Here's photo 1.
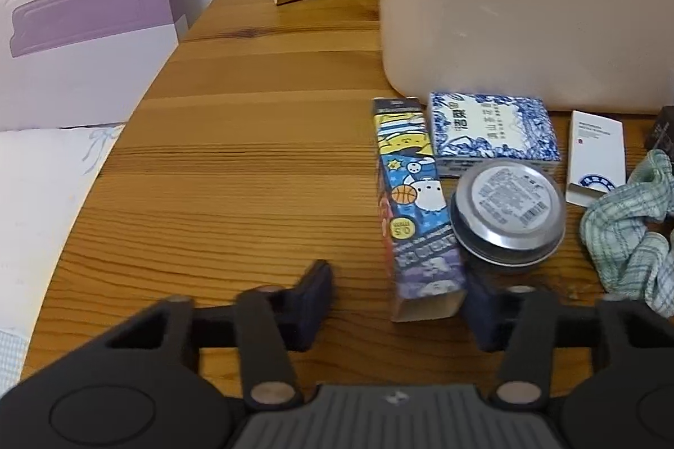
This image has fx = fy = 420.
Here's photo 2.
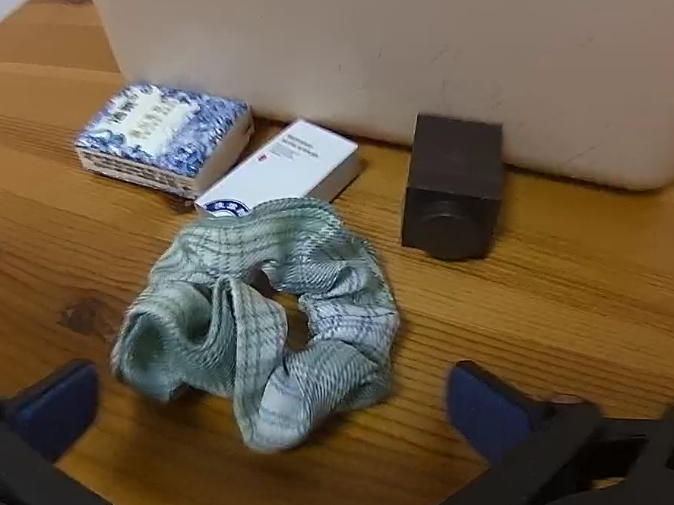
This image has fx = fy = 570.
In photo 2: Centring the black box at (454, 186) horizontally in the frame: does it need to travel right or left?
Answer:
left
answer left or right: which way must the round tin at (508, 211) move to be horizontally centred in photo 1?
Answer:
left
